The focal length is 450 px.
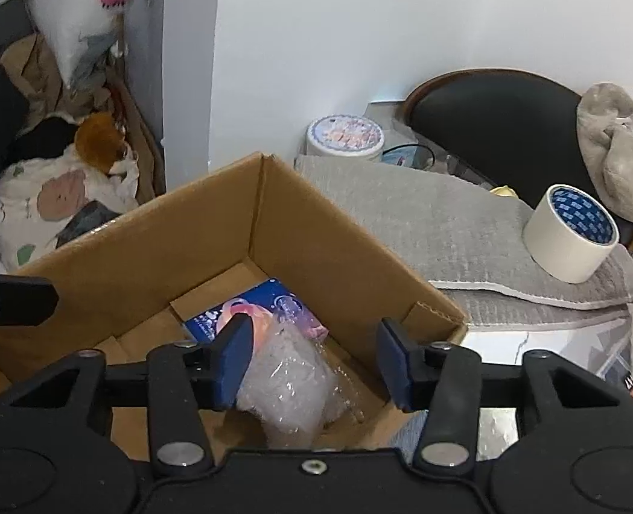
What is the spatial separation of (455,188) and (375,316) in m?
0.225

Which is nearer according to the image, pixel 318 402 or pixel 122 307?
pixel 318 402

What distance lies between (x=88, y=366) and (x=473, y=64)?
993 millimetres

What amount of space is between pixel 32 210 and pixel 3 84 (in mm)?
444

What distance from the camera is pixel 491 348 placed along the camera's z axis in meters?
0.323

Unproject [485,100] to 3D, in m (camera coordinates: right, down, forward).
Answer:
(0.317, -0.286, 0.759)

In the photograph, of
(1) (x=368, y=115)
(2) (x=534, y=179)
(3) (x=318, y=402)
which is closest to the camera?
(3) (x=318, y=402)

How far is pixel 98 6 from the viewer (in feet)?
3.888

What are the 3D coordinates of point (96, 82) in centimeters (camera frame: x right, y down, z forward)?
(-80.2, -62.1, 140.2)

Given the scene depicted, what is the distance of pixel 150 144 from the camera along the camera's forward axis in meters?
1.184

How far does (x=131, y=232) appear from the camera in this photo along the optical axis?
0.216m

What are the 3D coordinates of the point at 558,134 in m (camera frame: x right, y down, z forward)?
(0.429, -0.209, 0.689)

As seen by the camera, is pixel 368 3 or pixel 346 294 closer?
pixel 346 294

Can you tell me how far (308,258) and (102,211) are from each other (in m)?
1.035

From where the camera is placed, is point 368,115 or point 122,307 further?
point 368,115

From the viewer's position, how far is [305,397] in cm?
21.3

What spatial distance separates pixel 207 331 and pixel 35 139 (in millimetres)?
1450

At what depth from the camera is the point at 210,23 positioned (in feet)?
1.752

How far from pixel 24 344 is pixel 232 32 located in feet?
1.632

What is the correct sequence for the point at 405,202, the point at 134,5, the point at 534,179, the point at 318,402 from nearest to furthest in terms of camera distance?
the point at 318,402 → the point at 405,202 → the point at 534,179 → the point at 134,5

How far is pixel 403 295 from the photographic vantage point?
0.231 metres

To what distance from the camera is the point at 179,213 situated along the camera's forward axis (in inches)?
9.28

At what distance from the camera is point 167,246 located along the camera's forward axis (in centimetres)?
24.6
